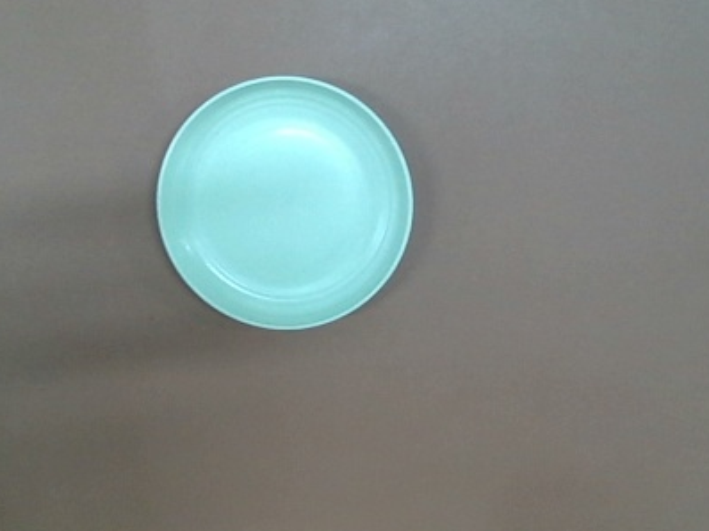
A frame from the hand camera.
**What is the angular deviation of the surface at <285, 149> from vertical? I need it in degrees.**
90 degrees

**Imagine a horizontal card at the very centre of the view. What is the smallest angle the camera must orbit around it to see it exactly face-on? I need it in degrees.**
14 degrees

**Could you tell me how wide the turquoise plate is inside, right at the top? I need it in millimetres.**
183 mm

